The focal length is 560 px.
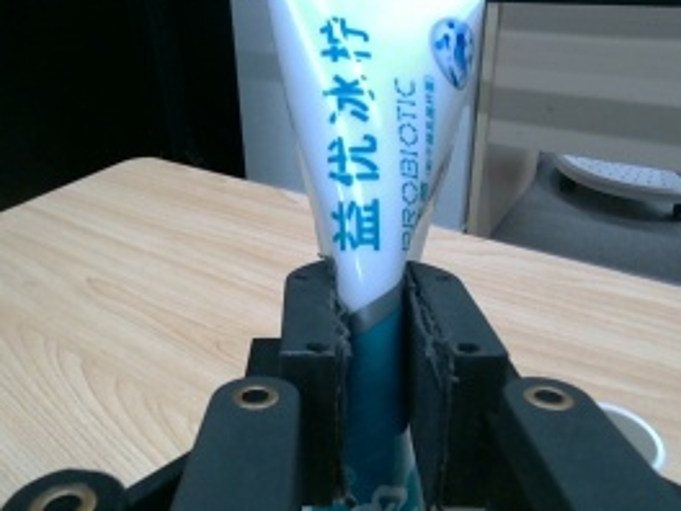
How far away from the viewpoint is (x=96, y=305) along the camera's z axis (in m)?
0.35

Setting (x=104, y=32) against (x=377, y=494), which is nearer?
(x=377, y=494)

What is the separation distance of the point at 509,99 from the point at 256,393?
52.65 inches

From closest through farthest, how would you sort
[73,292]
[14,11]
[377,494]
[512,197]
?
[377,494], [73,292], [14,11], [512,197]

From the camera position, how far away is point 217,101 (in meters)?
1.46

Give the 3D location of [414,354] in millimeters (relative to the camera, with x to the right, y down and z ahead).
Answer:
(12, 16, 90)

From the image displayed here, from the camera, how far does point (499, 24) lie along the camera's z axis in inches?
48.57

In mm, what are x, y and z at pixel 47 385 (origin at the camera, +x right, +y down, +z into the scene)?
(-152, 68, 283)

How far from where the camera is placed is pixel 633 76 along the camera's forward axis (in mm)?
1142

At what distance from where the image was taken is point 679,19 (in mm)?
1064

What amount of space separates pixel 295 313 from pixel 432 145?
0.04m

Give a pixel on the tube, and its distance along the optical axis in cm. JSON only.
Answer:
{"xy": [370, 130], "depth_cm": 9.4}

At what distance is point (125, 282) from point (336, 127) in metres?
0.31

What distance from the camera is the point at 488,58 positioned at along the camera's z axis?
1277mm

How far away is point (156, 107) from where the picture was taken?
1381 millimetres

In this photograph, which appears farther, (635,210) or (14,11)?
(635,210)

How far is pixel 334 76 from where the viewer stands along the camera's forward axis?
9.3 cm

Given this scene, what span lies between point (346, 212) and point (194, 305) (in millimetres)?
268
